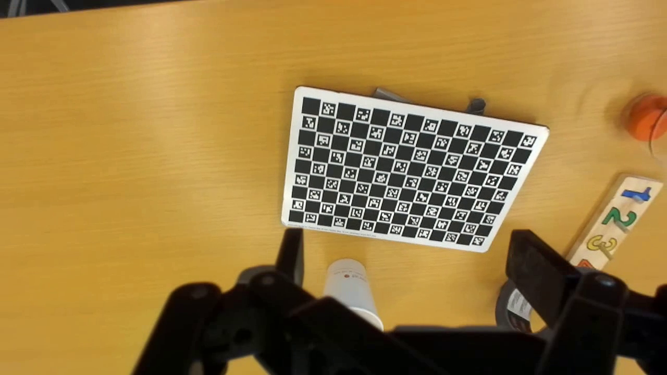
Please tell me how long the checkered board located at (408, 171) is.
29.7cm or so.
